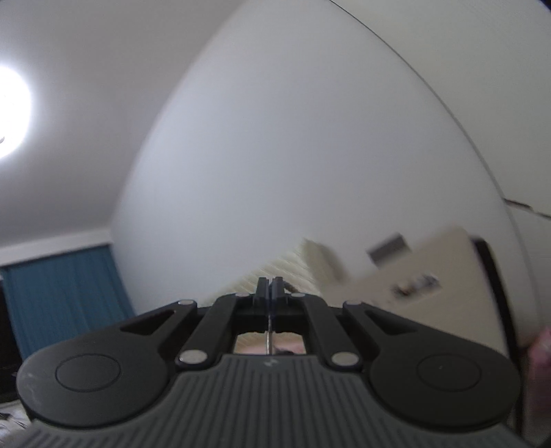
**Question:** How far does the camera sit from the point at x=100, y=56 in metres? Answer in a sentence.
**Answer:** The distance between the lens and the point at x=100, y=56 is 1.20 m.

**Question:** i need the depth for the point at x=115, y=245
Report lengths in metres. Answer in a sentence.
**Answer:** The z-distance from the camera to the point at x=115, y=245 is 2.94 m.

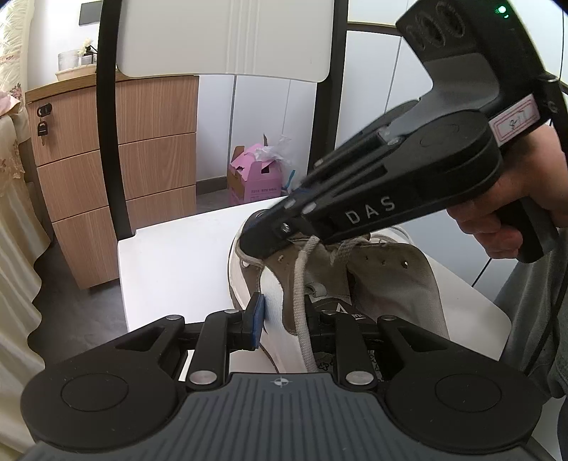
**Question:** How far does the camera sit from the point at x=302, y=377 in metres? Answer in a sentence.
**Answer:** The distance between the lens and the point at x=302, y=377 is 0.06 m.

**Question:** i need the depth for the point at x=154, y=30
Report lengths in metres. Answer in a sentence.
**Answer:** The z-distance from the camera to the point at x=154, y=30 is 0.20 m.

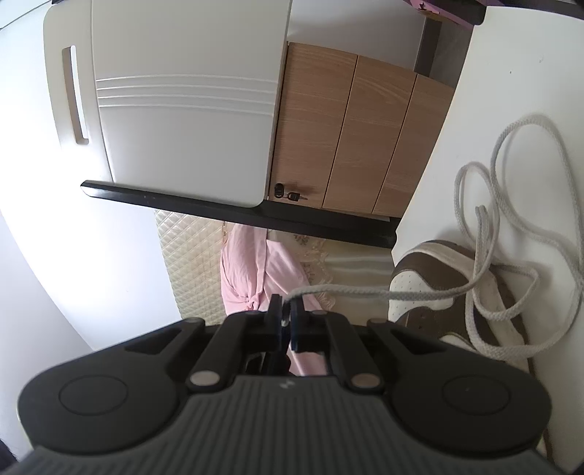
**Question:** How far does the camera sit from the point at x=196, y=130 in metres? Answer in a sentence.
**Answer:** The distance between the lens and the point at x=196, y=130 is 0.29 m.

**Question:** i need the depth for the point at x=194, y=269
Report lengths in metres. Answer in a sentence.
**Answer:** The z-distance from the camera to the point at x=194, y=269 is 1.33 m.

